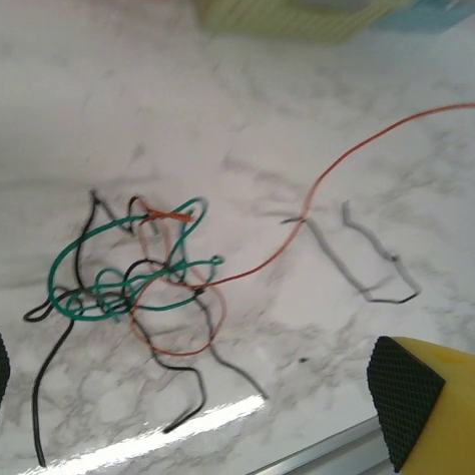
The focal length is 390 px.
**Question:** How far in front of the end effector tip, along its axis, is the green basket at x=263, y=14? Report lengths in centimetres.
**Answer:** 34.6 cm in the pointing direction.

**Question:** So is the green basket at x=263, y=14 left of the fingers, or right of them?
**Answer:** My answer: right.

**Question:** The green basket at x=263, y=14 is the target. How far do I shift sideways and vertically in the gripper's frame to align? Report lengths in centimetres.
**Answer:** Move 6.5 cm right and 7.4 cm up.

